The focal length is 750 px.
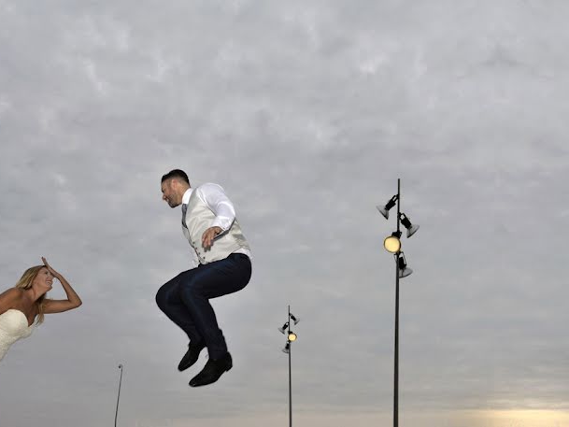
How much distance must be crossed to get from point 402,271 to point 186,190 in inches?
528

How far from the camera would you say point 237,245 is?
660cm

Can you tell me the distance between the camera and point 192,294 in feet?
21.1

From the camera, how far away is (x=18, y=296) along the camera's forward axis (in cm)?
756

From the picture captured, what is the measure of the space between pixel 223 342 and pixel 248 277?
60cm

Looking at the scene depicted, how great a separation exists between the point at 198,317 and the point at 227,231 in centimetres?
77

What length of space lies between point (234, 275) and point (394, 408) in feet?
43.6

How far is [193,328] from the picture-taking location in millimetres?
6767

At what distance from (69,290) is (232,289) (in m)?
1.87

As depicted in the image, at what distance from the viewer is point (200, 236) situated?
21.3 ft

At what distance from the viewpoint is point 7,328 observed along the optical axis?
7585mm

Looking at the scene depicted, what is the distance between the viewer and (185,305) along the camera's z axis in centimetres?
657

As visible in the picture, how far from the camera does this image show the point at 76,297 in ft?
24.8

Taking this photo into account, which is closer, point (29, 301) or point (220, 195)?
point (220, 195)

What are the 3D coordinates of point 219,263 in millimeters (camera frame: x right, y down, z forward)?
(-564, 435, 6487)

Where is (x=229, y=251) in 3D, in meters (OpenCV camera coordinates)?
(-0.48, 0.33, 6.56)

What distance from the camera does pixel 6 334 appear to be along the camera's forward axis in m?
7.63

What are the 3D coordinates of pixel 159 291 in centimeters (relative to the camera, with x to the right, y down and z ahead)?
(-112, 70, 676)

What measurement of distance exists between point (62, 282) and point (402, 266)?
13018 mm
